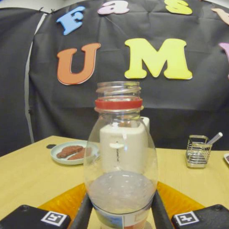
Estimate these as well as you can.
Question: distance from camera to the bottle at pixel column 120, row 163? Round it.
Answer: 0.09 meters

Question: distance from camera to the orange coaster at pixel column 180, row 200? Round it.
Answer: 0.08 meters

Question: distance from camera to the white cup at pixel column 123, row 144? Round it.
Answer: 0.09 meters

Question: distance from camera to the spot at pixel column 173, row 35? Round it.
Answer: 0.60 meters

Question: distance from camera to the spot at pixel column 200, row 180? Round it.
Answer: 0.28 meters

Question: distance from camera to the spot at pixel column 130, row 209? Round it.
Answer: 0.08 meters

